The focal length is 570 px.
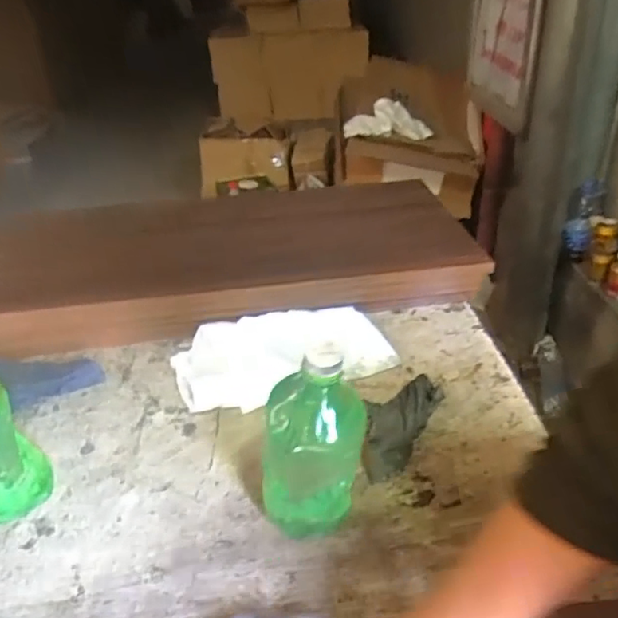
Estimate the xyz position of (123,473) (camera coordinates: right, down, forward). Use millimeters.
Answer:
(-196, 174, 602)

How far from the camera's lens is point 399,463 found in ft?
1.916

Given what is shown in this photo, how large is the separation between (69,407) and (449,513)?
466mm

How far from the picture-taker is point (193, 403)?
67.5cm

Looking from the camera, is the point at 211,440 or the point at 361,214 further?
the point at 361,214

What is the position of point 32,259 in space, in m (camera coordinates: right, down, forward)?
(-0.406, -0.071, 0.863)

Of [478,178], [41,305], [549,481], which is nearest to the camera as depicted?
[549,481]

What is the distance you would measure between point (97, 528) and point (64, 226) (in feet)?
1.854

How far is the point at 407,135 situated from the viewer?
2.805m

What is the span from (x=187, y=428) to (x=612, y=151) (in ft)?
5.561

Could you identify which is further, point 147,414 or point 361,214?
point 361,214

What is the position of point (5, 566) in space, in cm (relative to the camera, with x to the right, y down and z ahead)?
(-27.4, 23.3, 51.4)

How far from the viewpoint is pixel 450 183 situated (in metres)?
2.851

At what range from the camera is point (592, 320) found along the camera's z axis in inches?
70.19

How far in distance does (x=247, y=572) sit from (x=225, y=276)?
0.409 m

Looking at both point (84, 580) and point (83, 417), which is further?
point (83, 417)

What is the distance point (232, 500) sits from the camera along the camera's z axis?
1.841 feet

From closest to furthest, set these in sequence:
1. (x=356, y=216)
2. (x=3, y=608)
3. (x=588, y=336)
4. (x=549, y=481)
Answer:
(x=549, y=481) → (x=3, y=608) → (x=356, y=216) → (x=588, y=336)

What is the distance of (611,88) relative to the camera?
5.622 ft

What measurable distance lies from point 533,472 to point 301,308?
509 millimetres

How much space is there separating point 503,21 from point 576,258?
1048mm

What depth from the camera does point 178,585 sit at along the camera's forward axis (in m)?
0.482

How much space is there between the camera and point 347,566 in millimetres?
485
